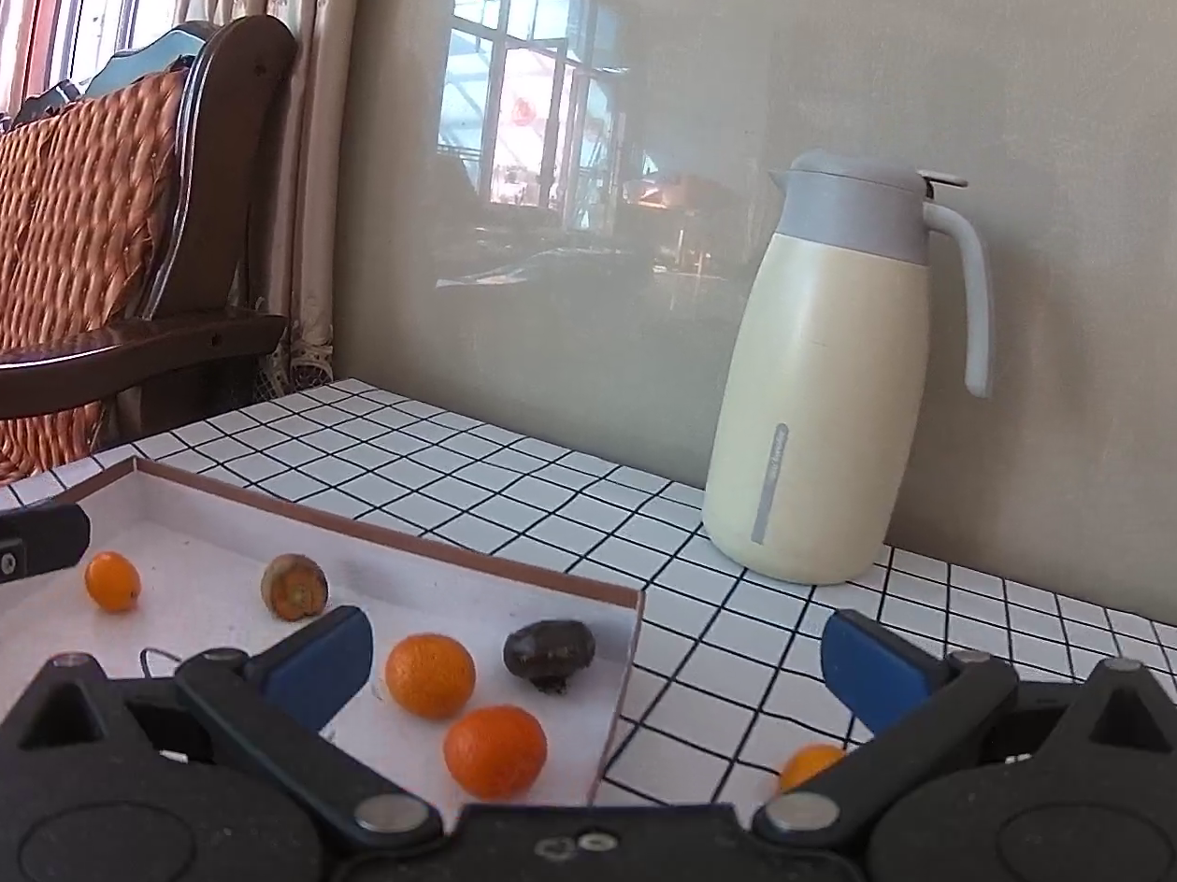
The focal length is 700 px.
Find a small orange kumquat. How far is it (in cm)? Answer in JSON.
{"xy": [112, 580], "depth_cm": 29.9}
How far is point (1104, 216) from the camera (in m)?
0.404
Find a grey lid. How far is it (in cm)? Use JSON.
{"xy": [854, 202], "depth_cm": 37.7}
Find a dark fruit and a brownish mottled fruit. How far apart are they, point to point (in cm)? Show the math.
Dark fruit: pixel (550, 651), depth ≈ 31.2 cm
Brownish mottled fruit: pixel (294, 585), depth ≈ 33.3 cm
Difference in the image plane ≈ 13.6 cm
Depth difference = 33.3 - 31.2 = 2.1 cm
Total distance = √(difference in the image plane² + depth difference²) = √(13.6² + 2.1²) = 13.8 cm
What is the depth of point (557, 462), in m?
0.592
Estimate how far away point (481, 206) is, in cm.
65.6
